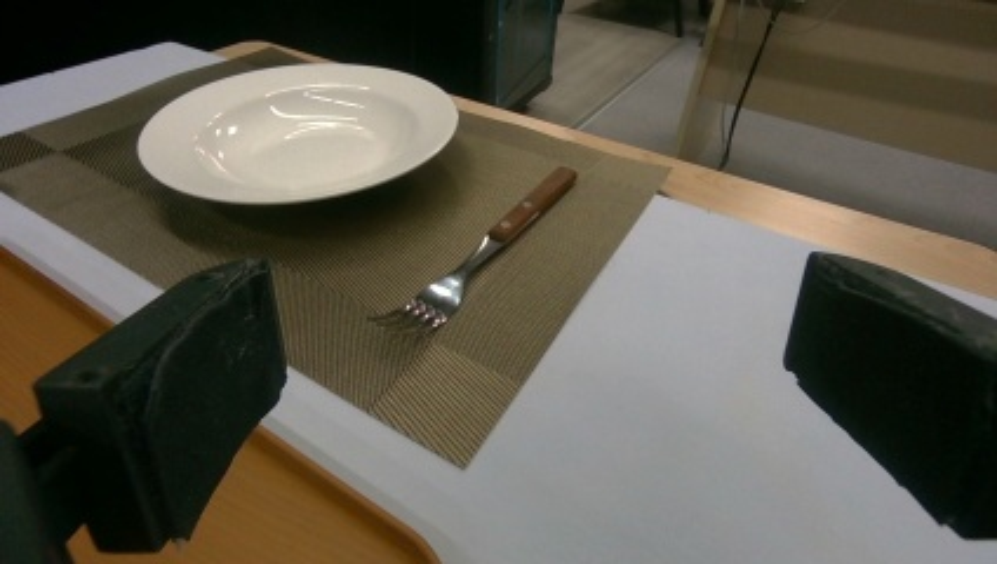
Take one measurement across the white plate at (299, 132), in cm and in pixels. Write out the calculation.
Real size ≈ 20.7 cm
Edge pixels: (138, 149), (457, 117)
Size in the image = sqrt((457 - 138)^2 + (149 - 117)^2) = 321 px
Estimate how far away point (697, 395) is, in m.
0.241
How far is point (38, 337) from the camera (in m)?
0.248
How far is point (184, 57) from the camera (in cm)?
53.4
